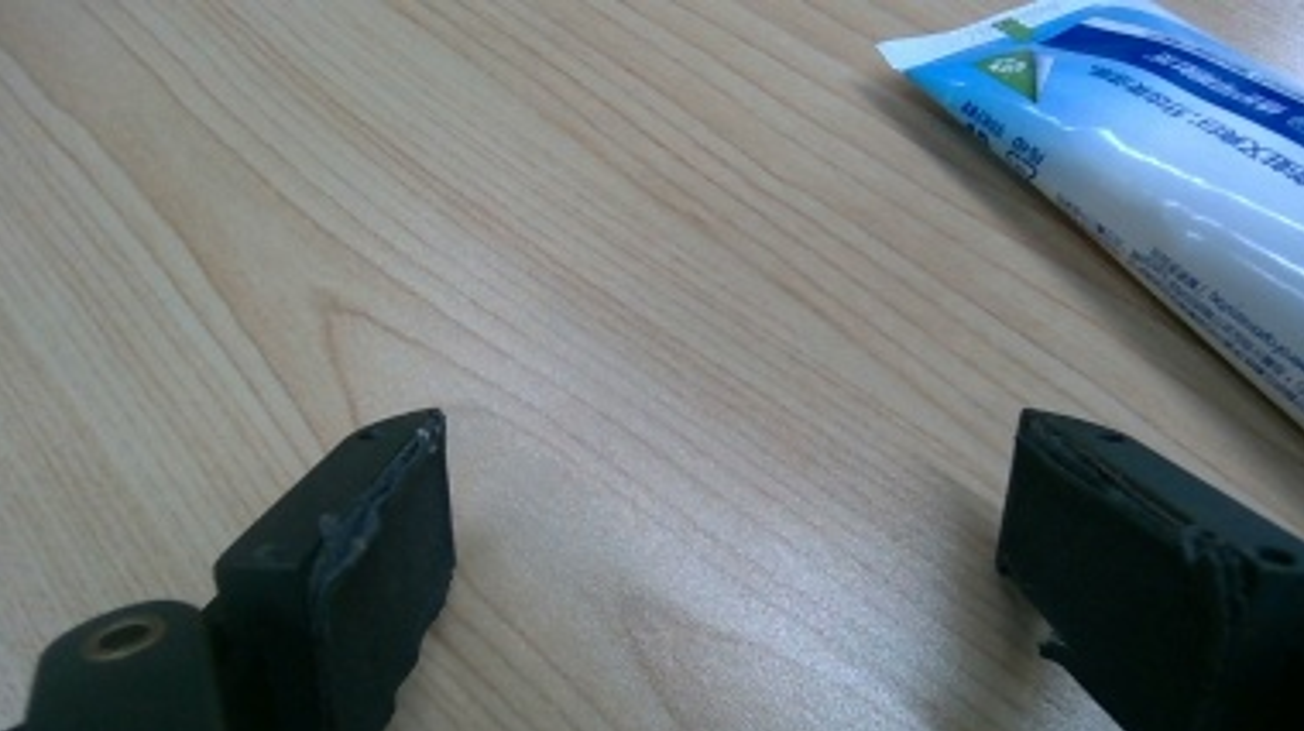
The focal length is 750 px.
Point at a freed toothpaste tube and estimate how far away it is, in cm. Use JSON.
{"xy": [1209, 169], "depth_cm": 11.0}
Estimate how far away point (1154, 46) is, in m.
0.130
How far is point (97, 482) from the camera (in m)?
0.110
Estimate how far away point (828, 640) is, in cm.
9.8
